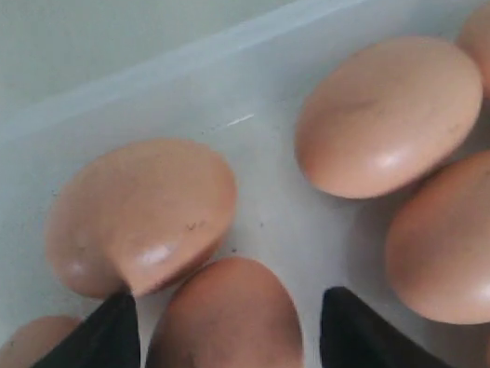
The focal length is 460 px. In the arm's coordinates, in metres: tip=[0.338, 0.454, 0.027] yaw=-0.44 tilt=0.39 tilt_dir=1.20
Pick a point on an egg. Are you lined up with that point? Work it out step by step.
Egg: at (398, 105)
Where the gripper would land: (228, 326)
Offset right in the picture ~ 0.045 m
Offset up in the picture ~ 0.060 m
Picture right, in the arm's axes = (cos(yaw), sin(yaw)) = (cos(-0.44), sin(-0.44)) = (0.905, -0.426)
Picture up, in the arm's axes = (-sin(yaw), cos(yaw)) = (0.426, 0.905)
Move = offset right * picture right + offset up * picture up = 0.045 * (0.905, -0.426) + 0.060 * (0.426, 0.905) = (0.066, 0.035) m
Target = tip + move = (0.338, 0.454) + (0.066, 0.035) = (0.404, 0.489) m
Distance to move = sqrt(0.066**2 + 0.035**2) = 0.075 m
Lined up (within 0.02 m)? 0.075 >= 0.02, so no
